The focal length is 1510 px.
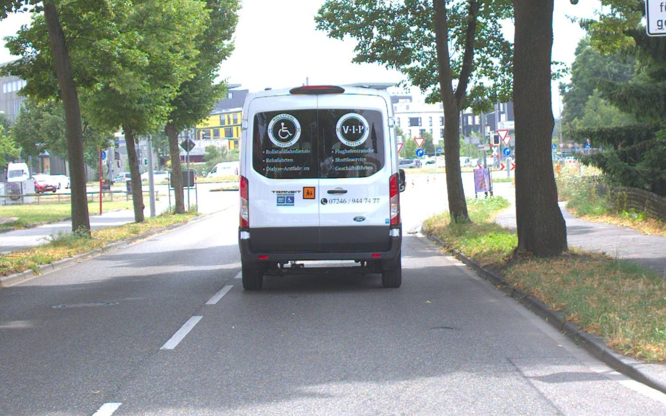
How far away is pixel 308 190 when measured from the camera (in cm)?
1764

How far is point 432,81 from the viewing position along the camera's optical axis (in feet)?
115

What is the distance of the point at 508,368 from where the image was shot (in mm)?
11587

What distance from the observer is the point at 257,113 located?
58.3 ft

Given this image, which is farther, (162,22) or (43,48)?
(162,22)

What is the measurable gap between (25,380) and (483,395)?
11.6 feet

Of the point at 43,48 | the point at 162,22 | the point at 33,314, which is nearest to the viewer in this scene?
the point at 33,314

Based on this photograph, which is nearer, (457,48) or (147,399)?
(147,399)

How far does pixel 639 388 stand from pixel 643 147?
119 feet

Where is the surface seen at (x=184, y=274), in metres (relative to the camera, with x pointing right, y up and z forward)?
(-2.35, -1.04, 23.98)

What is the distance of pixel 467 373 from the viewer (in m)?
11.3

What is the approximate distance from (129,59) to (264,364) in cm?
2329

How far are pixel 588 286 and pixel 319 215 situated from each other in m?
3.19

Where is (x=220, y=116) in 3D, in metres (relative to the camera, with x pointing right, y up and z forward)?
(-4.05, 3.27, 54.42)

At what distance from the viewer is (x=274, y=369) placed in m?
11.7

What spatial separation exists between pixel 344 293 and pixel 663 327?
6788 millimetres

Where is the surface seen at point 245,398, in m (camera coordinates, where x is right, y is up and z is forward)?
(-0.60, -1.28, 10.28)

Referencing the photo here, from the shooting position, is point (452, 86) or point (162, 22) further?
point (162, 22)

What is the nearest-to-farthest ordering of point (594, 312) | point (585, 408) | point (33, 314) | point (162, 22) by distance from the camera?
point (585, 408)
point (594, 312)
point (33, 314)
point (162, 22)

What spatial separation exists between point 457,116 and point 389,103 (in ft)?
50.4

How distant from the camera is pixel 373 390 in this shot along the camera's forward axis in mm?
10496

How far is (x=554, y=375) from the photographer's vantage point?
11189 millimetres

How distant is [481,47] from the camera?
33771mm
